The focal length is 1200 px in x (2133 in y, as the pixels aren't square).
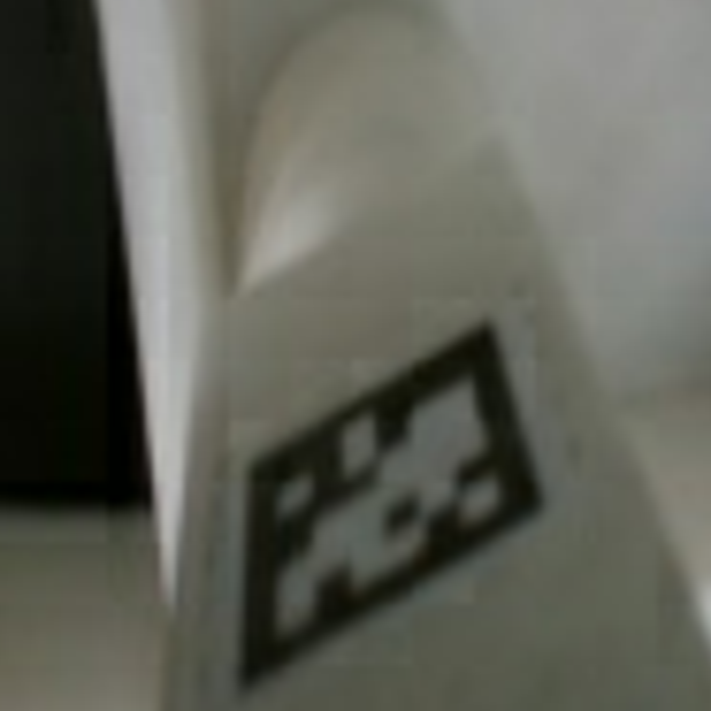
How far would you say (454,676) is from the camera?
0.238 ft

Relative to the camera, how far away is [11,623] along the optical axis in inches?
6.01

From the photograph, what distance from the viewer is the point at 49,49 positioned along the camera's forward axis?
0.484 ft

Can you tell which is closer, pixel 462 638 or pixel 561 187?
pixel 462 638

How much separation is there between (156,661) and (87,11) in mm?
45

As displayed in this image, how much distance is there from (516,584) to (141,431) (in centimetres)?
9.6

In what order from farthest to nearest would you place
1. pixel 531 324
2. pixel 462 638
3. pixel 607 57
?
pixel 607 57 → pixel 531 324 → pixel 462 638

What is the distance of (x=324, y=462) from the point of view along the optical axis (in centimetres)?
9.3

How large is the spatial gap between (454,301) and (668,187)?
6.2cm

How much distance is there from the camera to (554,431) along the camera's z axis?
0.084 m

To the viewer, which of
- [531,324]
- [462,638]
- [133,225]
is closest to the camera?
[462,638]

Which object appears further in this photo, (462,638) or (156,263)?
(156,263)

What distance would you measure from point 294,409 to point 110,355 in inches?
2.63

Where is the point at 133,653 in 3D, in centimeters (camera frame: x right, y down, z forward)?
(-2.7, 2.0, 15.0)

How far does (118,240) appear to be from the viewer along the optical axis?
0.155m

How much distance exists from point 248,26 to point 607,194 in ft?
0.157

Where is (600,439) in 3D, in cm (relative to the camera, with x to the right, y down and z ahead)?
(1.7, 0.3, 8.2)

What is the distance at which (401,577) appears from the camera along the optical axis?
81mm

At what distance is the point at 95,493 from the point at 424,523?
0.296 feet

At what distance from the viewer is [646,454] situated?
0.156m

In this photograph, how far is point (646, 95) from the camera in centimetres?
15.1

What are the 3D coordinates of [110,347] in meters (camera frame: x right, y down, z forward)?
(-0.032, -0.001, 0.159)

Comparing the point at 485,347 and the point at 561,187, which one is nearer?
the point at 485,347
